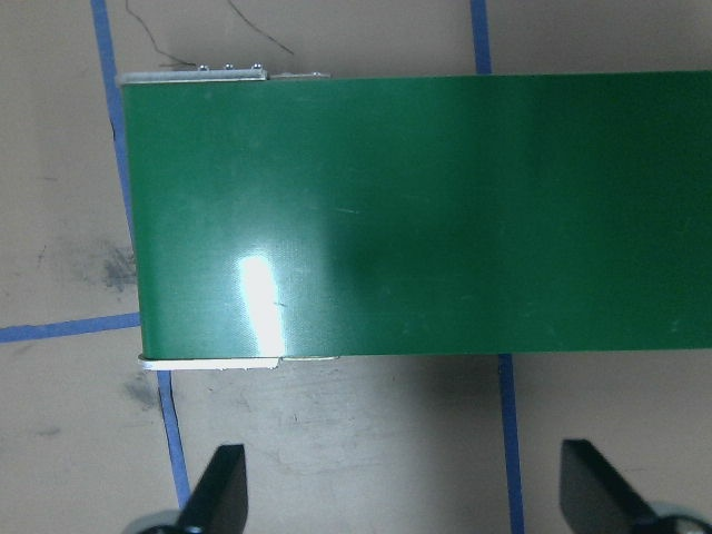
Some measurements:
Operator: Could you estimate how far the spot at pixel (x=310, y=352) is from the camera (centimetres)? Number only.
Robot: 29
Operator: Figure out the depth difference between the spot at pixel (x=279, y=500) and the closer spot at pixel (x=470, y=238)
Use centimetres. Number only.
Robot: 10
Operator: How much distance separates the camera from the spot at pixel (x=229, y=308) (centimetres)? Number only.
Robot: 29
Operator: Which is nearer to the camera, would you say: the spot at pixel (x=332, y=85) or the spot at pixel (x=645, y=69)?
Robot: spot at pixel (x=332, y=85)
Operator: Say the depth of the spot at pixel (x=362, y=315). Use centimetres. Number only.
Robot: 29
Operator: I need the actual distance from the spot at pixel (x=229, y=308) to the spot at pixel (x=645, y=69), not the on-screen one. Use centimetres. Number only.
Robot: 30
